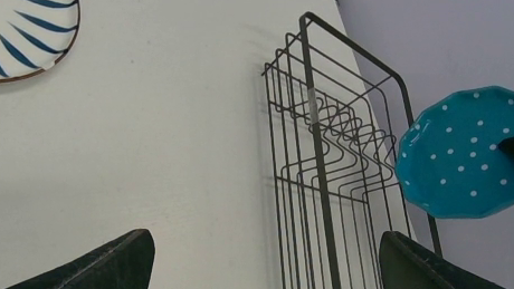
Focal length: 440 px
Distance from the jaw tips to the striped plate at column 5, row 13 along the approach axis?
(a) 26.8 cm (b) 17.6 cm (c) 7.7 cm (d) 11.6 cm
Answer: (a)
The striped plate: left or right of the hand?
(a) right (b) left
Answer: (b)
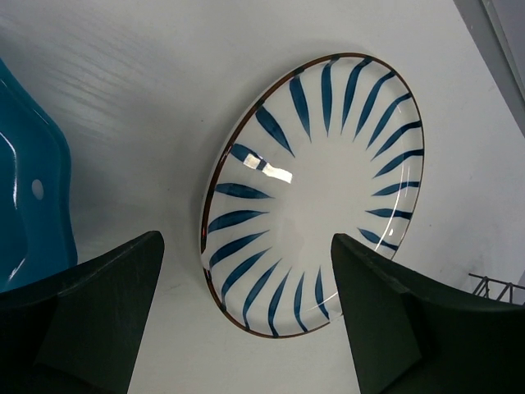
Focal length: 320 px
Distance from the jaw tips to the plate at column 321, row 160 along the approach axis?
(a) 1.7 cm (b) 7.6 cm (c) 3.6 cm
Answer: (b)
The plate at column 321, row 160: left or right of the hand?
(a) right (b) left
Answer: (a)
